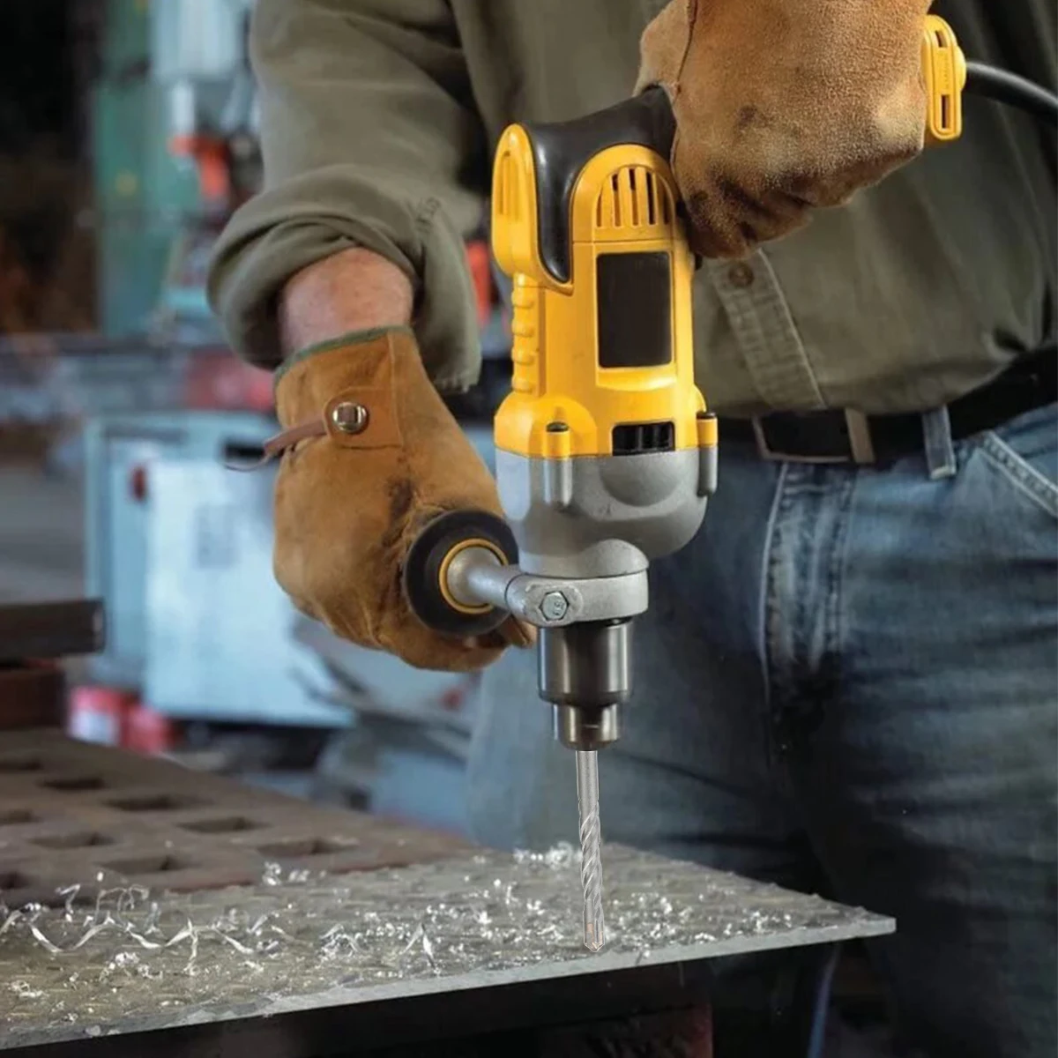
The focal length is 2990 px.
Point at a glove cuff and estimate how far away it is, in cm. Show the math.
Position in the image: (347, 391)
Edge pixels: (266, 445), (417, 354)
Size in pixels = √((417 − 266)² + (445 − 354)²) = 176 px
Physical size ≈ 9.4 cm
Depth = focal length × physical size / size in pixels = 2990 × 9.4 / 176 = 159.7 cm
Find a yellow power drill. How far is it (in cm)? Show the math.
Position in the image: (594, 411)
Edge pixels: (588, 943), (658, 93)
Size in pixels = √((658 − 588)² + (943 − 93)²) = 853 px
Physical size ≈ 40.4 cm
Depth = focal length × physical size / size in pixels = 2990 × 40.4 / 853 = 141.6 cm
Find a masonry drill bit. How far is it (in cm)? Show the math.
Position in the image: (591, 847)
Edge pixels: (586, 752), (594, 949)
Size in pixels = √((594 − 586)² + (949 − 752)²) = 197 px
Physical size ≈ 9.6 cm
Depth = focal length × physical size / size in pixels = 2990 × 9.6 / 197 = 145.7 cm
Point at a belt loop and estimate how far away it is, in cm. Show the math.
Position in the image: (938, 443)
Edge pixels: (935, 407), (942, 478)
Size in pixels = √((942 − 935)² + (478 − 407)²) = 71 px
Physical size ≈ 4.0 cm
Depth = focal length × physical size / size in pixels = 2990 × 4.0 / 71 = 168.5 cm
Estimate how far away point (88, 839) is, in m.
1.665
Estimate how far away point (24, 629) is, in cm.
198.3
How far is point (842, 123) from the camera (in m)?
1.376
